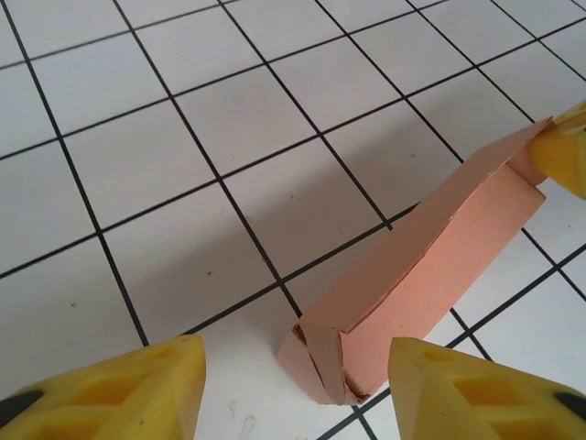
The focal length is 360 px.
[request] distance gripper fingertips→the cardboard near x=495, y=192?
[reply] 0.147 m
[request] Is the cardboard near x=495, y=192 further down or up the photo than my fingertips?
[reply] up
